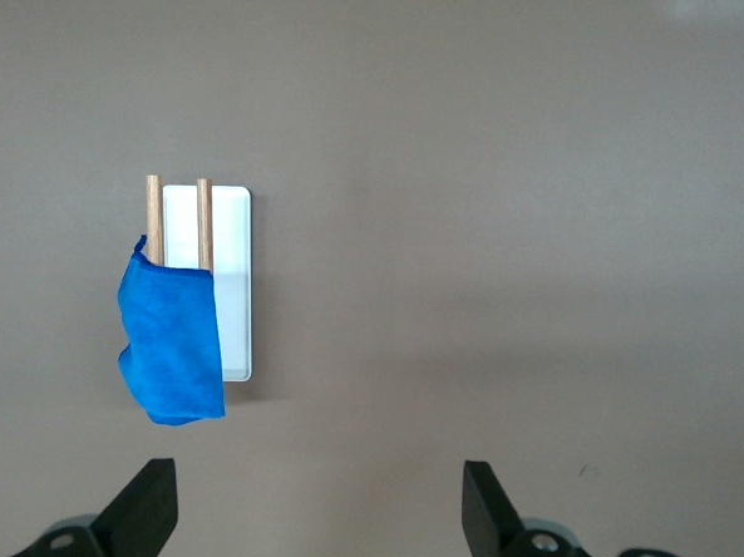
<question>Determine if the towel located at (168, 363) is positioned left of the end effector.
(1) No
(2) Yes</question>
<answer>2</answer>
<question>distance from camera to the towel located at (168, 363)?
(1) 84.2 cm
(2) 46.9 cm</question>
<answer>2</answer>
